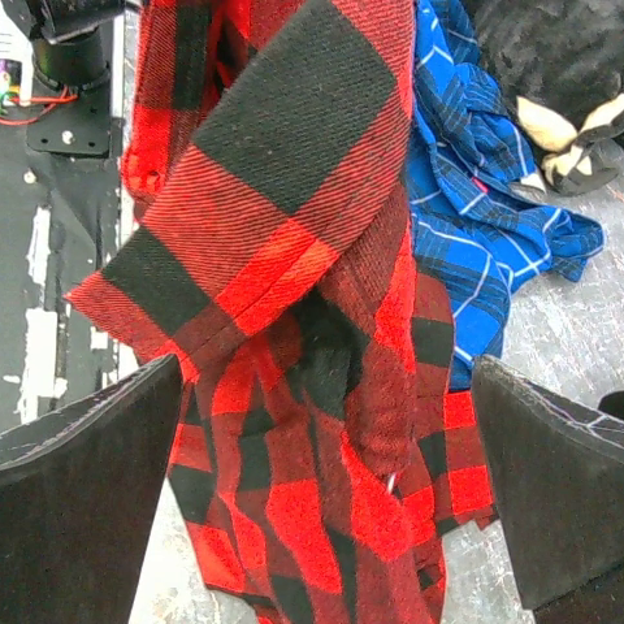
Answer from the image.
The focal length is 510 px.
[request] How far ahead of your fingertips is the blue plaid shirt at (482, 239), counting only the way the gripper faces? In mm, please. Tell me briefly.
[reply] 318mm more.
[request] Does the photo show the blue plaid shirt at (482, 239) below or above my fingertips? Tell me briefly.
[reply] In the photo, the blue plaid shirt at (482, 239) is above the fingertips.
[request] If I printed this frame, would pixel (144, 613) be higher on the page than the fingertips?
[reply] No.
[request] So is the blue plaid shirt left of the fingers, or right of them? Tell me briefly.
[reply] Hmm, right.
